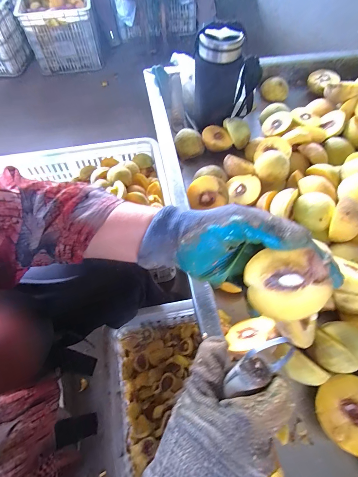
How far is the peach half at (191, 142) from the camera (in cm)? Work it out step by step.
Edge pixels: (183, 128), (193, 158)
Real size ≈ 6.4 cm
Size in pixels = √((193 − 183)² + (158 − 128)²) = 32 px
Focal length ≈ 250 px
Depth = focal length × real size / size in pixels = 250 × 6.4 / 32 = 50.0 cm
